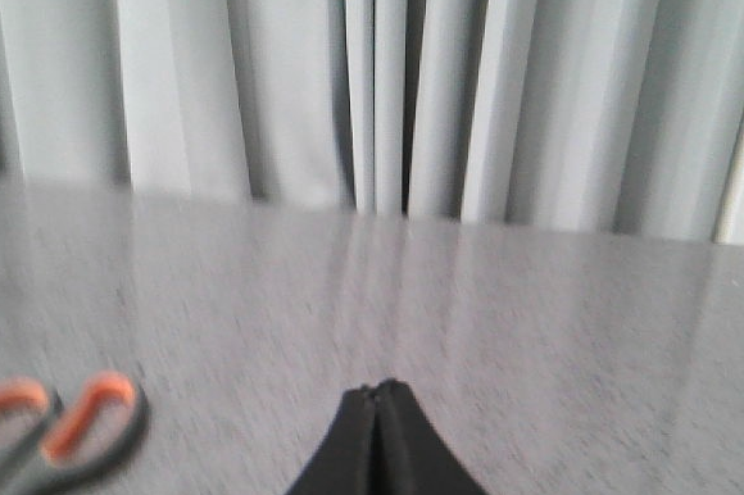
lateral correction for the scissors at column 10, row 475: Left
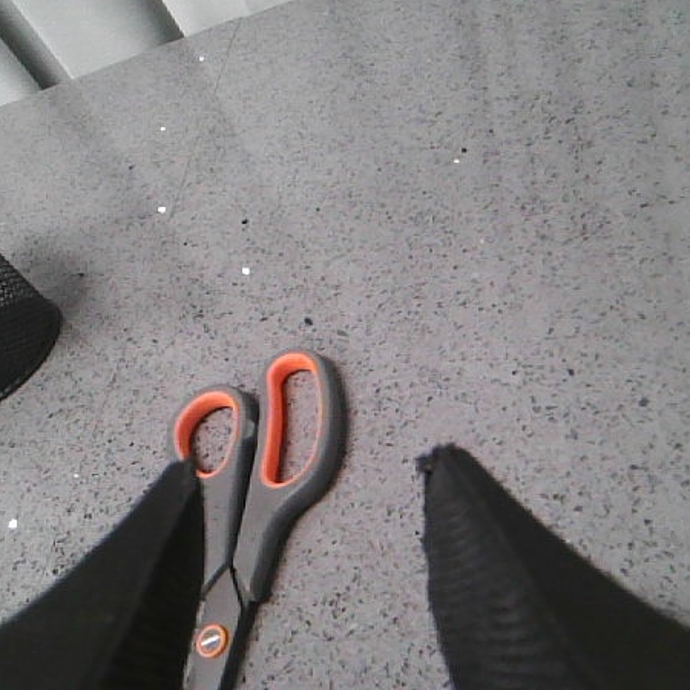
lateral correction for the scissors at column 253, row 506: Left
